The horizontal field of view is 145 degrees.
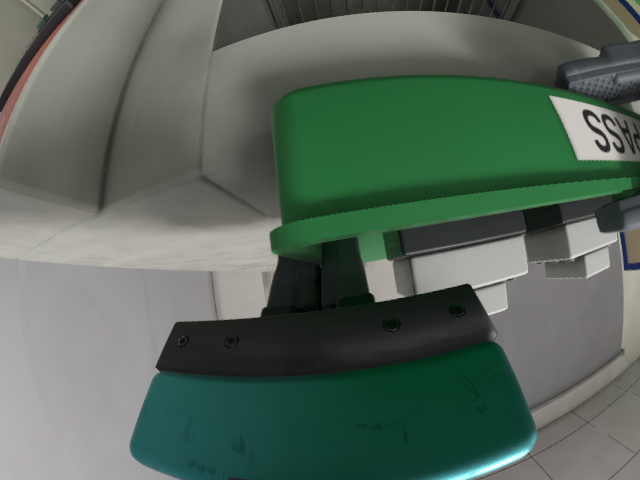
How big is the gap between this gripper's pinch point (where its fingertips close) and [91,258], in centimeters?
26.8

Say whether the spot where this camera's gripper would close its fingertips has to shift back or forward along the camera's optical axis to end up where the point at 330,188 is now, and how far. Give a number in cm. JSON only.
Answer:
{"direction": "back", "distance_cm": 10.4}

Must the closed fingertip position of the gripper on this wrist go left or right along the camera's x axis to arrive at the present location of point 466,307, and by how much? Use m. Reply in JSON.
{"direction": "right", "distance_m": 0.036}

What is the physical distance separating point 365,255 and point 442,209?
0.180 meters

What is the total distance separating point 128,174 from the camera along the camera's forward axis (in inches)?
4.04

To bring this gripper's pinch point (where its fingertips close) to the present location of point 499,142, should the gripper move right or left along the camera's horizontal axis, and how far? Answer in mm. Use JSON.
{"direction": "right", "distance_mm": 41}

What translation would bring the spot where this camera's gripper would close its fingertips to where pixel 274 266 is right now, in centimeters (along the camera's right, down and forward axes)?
(-13.1, 8.2, 55.5)

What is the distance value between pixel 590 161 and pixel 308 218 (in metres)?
0.087

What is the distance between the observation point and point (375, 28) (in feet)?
0.300

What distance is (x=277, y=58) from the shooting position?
0.097m

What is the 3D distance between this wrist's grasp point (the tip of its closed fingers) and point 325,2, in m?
0.652

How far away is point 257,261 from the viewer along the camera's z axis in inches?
19.34

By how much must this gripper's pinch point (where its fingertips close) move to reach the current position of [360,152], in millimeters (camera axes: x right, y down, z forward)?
(6, -11, -104)

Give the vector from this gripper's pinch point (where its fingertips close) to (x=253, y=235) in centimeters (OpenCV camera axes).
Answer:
(-6.5, 0.2, 8.0)

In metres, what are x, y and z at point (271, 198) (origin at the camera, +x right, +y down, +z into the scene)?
(-0.027, -0.023, 0.139)

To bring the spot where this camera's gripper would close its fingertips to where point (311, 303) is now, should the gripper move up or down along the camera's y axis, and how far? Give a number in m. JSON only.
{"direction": "down", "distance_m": 0.029}

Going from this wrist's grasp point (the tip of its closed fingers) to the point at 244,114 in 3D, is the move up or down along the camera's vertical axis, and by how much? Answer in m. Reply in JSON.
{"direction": "up", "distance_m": 0.046}

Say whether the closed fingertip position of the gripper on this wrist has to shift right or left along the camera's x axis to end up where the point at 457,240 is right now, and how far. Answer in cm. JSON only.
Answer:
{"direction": "right", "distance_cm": 6.4}

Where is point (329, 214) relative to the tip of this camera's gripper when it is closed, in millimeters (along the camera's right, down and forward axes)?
(0, 2, -105)
